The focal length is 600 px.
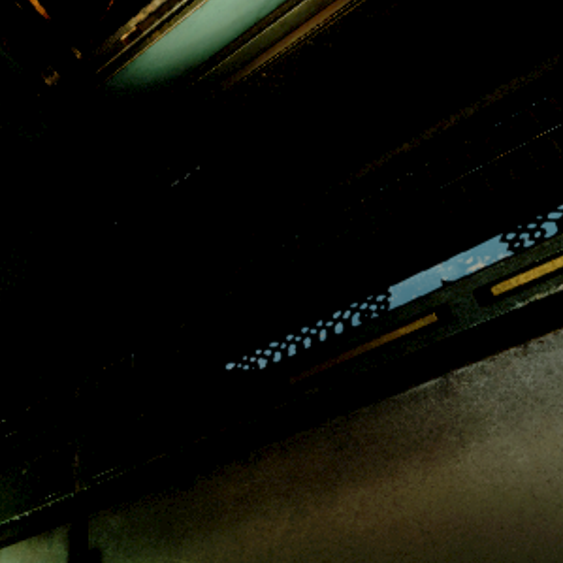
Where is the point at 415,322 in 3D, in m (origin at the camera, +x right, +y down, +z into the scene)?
(0.46, 0.17, 2.29)

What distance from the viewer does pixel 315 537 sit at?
199 cm

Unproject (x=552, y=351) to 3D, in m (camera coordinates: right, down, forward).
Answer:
(0.81, 0.24, 2.05)

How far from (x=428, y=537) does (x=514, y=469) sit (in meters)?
0.32

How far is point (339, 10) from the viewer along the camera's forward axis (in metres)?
3.25

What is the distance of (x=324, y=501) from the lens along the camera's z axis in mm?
2053

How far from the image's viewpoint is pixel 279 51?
332cm

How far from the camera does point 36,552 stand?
2.50 meters

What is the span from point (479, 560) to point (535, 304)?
84 cm

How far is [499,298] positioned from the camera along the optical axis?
2.20 meters

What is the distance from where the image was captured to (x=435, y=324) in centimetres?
225

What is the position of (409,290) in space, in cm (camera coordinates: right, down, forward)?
(105, 13, 557)

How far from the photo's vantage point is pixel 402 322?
232cm

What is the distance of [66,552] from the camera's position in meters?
2.42
